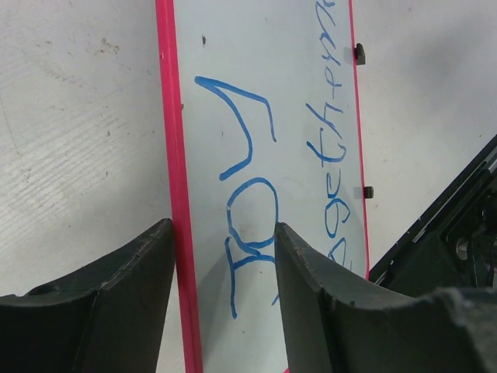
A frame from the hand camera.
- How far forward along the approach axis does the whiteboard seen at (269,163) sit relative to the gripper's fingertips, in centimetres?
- 5.7 cm
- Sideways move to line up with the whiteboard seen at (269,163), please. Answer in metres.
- 0.025 m right
